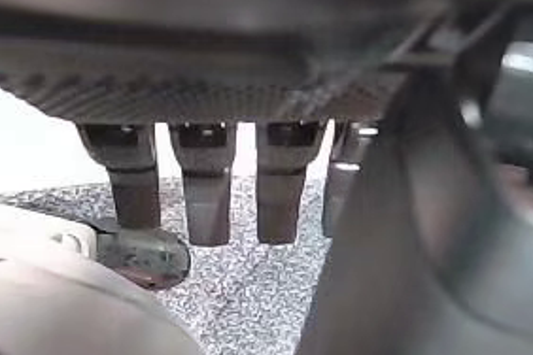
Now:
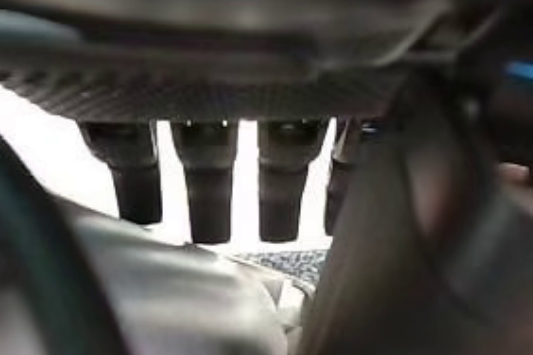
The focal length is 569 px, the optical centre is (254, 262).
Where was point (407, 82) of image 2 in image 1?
on the gripper
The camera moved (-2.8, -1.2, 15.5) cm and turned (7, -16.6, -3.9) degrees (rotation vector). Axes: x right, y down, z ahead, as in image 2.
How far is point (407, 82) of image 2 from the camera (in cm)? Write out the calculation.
In image 1: it moves with the camera, so can't triangulate
Depth ~ 6.6 cm
